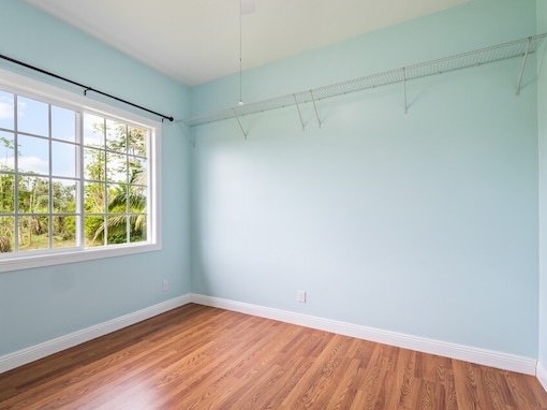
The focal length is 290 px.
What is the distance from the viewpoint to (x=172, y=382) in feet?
6.31

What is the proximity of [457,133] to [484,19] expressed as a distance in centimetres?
87

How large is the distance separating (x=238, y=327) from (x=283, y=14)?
2.90 m

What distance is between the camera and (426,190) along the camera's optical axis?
258cm

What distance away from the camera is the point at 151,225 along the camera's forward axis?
131 inches

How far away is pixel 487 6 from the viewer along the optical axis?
248cm

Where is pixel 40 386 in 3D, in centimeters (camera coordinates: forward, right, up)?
(180, -159, -124)

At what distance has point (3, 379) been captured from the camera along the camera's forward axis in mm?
1859

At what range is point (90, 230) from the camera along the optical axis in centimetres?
272

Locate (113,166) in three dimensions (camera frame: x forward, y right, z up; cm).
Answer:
(298, -169, 39)

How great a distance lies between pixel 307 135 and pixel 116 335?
2.73 meters

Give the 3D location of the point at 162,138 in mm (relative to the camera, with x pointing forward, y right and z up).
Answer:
(3437, -1331, 774)

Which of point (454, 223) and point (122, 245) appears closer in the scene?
point (454, 223)

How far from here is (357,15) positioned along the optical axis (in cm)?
263

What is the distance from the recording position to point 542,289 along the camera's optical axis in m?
2.18

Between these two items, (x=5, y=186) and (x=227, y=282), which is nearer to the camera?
(x=5, y=186)

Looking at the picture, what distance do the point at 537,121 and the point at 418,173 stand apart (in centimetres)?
79

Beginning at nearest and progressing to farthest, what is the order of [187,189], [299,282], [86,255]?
[86,255], [299,282], [187,189]

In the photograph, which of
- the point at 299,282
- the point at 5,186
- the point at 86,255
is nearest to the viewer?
the point at 5,186

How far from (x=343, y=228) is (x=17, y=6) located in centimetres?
322

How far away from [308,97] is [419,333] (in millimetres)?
2420

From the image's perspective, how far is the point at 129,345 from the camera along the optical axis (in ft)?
8.09
